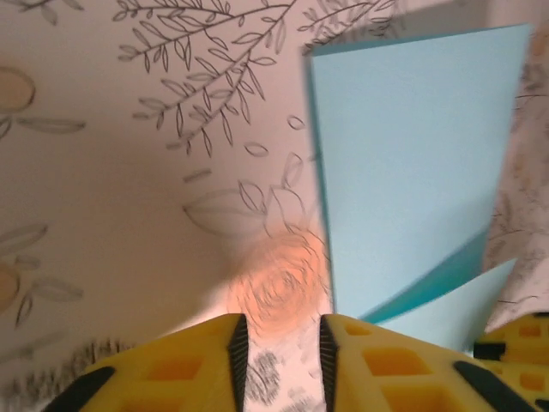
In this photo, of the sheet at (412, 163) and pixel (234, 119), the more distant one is the sheet at (412, 163).
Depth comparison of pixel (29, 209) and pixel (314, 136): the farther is pixel (314, 136).
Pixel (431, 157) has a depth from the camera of 0.143 metres.
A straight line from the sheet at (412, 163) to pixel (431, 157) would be 0.012 metres long.
